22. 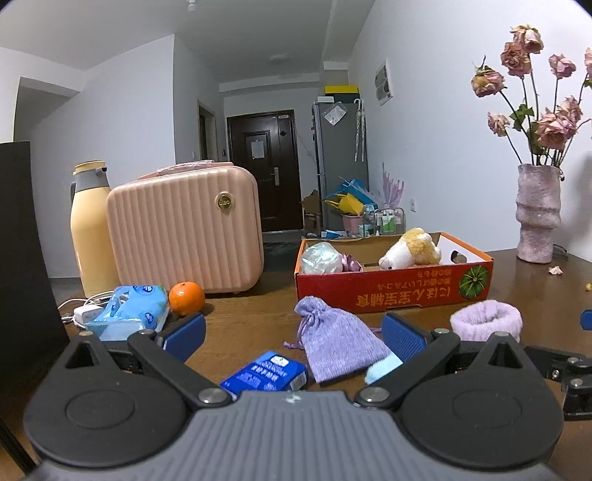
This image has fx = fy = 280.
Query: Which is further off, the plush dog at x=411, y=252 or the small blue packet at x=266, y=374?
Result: the plush dog
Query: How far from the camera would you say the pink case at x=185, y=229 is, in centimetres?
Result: 47.0cm
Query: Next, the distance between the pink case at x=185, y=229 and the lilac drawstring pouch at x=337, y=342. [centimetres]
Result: 33.0cm
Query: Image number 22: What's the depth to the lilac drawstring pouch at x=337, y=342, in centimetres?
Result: 29.2cm
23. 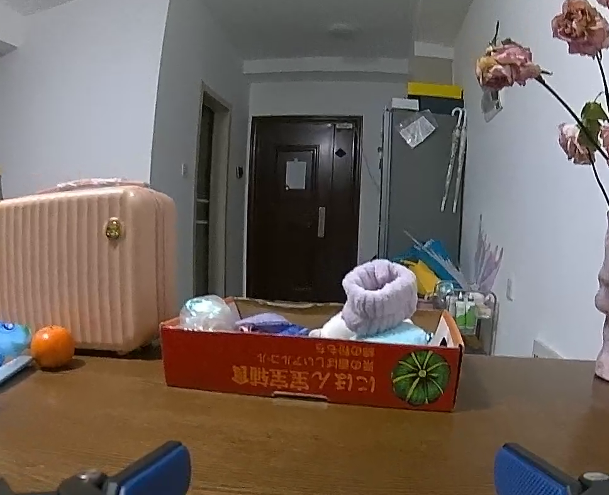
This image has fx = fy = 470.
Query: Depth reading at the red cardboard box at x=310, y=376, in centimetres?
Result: 47.1cm
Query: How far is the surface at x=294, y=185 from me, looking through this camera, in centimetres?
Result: 503.3cm
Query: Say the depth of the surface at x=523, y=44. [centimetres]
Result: 172.5cm
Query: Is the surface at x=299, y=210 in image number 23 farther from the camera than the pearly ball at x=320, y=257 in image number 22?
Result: yes
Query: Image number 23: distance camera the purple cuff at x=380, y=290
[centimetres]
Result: 48.0cm
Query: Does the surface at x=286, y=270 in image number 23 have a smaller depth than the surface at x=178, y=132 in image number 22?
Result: no
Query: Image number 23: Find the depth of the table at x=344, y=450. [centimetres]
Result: 36.4cm
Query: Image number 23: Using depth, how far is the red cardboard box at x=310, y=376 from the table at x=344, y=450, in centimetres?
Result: 11.6cm
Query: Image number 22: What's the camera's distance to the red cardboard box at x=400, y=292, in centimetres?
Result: 39.3cm
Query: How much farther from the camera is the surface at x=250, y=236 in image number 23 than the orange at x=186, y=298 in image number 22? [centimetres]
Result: 468.8cm
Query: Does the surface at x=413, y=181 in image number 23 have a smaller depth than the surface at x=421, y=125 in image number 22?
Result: no
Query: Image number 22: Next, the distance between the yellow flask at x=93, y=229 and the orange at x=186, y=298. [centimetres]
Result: 28.8cm
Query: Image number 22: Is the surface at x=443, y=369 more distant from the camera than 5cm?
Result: yes
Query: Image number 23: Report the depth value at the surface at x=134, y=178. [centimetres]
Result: 287.3cm
